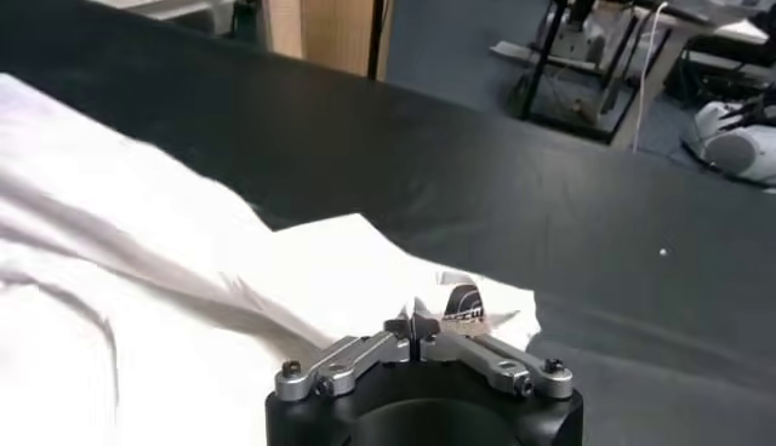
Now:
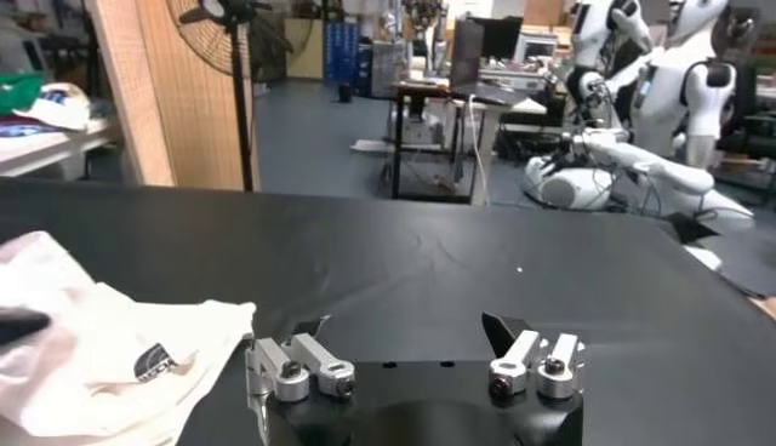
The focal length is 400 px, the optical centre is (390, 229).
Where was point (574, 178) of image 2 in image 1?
[761, 140]
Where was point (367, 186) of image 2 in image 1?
[497, 97]
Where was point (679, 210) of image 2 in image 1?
out of view
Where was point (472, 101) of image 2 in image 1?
[660, 12]
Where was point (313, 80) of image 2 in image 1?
out of view
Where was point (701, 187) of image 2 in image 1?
out of view
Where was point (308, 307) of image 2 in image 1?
[393, 227]
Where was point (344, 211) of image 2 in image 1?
[462, 123]
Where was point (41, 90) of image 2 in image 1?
out of view
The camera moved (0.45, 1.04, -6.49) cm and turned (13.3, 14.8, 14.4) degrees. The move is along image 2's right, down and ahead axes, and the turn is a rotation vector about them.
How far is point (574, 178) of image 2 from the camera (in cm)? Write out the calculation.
In image 1: (761, 140)
Lens distortion: small
Without the rotation = (761, 140) rotated by (-13.3, -14.8, -14.4) degrees = (579, 180)
Disparity in x = 579 − 574 = 5 px, too small to triangulate
Depth ≈ 256.1 cm
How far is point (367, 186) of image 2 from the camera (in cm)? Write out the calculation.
In image 1: (497, 97)
Lens distortion: small
Without the rotation = (497, 97) rotated by (-13.3, -14.8, -14.4) degrees = (367, 188)
Disparity in y = 188 − 186 = 2 px, too small to triangulate
Depth ≈ 290.0 cm
